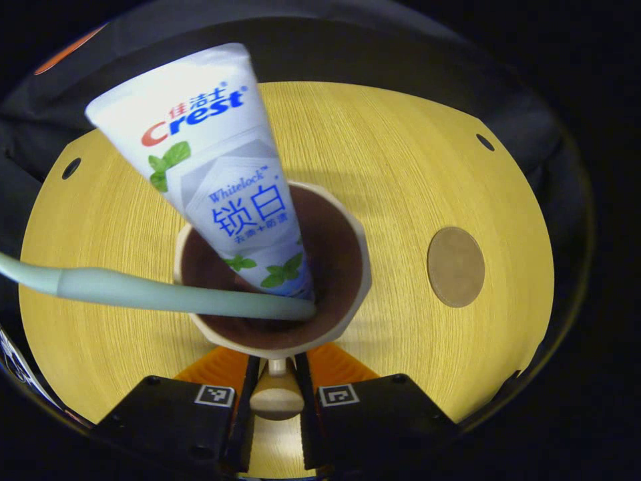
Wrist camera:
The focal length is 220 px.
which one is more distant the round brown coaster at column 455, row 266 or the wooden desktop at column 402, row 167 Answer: wooden desktop
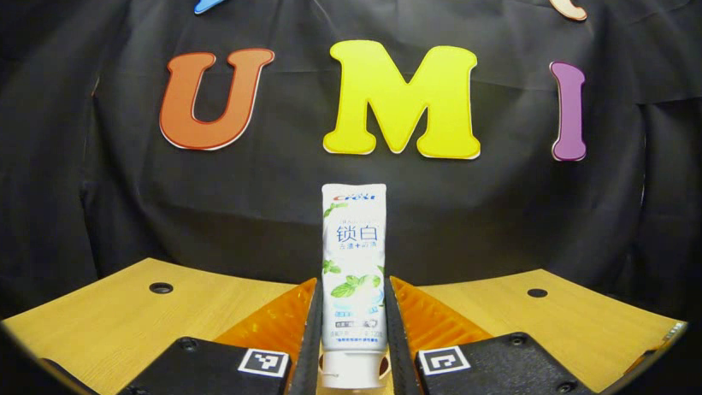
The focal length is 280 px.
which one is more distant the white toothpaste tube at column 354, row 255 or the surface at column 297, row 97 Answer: surface at column 297, row 97
